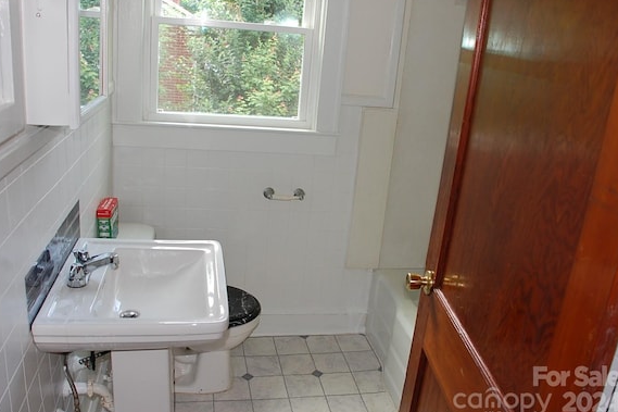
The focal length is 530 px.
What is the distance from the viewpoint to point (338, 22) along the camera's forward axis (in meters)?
2.42

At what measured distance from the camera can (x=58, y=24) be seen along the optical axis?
107cm

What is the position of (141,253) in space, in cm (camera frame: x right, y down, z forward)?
(-54, 15, 168)

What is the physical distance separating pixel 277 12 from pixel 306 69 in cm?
30

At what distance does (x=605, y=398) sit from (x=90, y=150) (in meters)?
1.74

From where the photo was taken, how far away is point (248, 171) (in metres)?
2.57

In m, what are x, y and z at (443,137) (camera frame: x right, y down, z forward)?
(0.69, -0.35, 2.70)

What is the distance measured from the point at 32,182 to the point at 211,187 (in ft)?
4.50

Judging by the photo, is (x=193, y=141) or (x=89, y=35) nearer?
(x=89, y=35)

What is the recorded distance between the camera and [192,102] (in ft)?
8.26

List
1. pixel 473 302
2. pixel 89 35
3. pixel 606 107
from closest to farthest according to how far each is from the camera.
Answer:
pixel 606 107 → pixel 473 302 → pixel 89 35

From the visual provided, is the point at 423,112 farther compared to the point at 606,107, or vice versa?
the point at 423,112

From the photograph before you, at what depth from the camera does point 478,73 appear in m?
1.19

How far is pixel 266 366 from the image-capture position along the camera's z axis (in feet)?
8.46

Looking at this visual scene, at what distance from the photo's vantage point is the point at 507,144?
1055 millimetres

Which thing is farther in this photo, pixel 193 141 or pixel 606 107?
pixel 193 141

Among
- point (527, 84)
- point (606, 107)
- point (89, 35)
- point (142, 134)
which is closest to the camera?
point (606, 107)

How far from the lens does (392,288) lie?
8.78 feet

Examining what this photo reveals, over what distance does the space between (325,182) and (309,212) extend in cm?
18

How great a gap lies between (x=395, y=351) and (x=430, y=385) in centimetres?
112

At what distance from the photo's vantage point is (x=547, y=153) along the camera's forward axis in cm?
93

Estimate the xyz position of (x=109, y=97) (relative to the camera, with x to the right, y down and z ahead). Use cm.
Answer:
(-87, -48, 227)

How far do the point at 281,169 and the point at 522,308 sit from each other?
1738 millimetres
